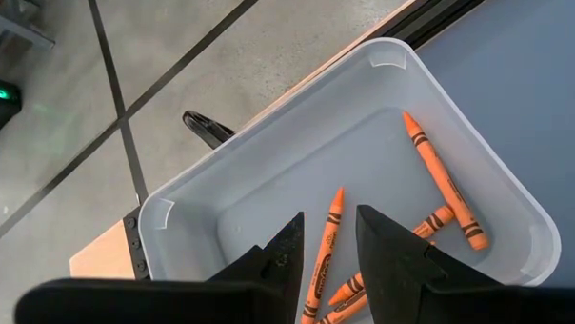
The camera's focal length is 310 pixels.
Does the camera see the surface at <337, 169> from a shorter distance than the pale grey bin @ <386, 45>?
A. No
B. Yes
A
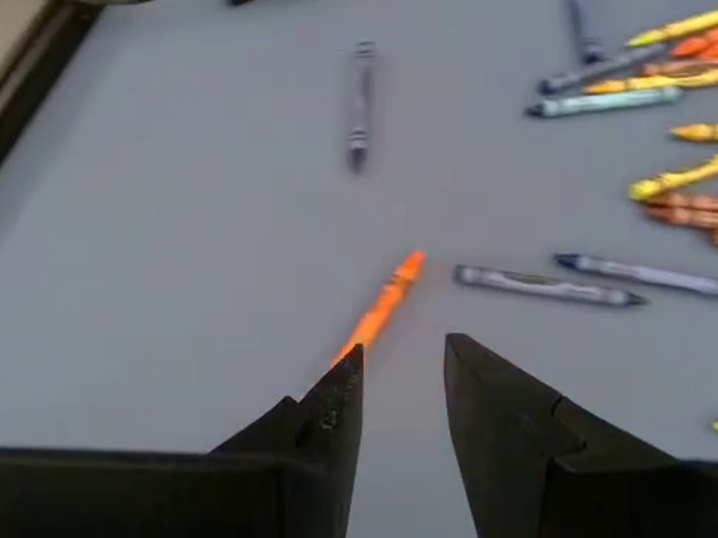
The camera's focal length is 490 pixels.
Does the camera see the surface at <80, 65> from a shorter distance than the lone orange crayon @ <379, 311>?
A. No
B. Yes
A
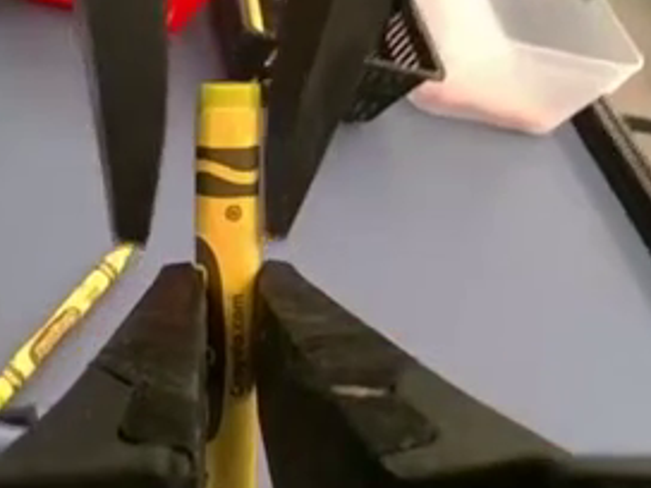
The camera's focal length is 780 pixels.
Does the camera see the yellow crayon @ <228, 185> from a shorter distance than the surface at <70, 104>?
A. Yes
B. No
A
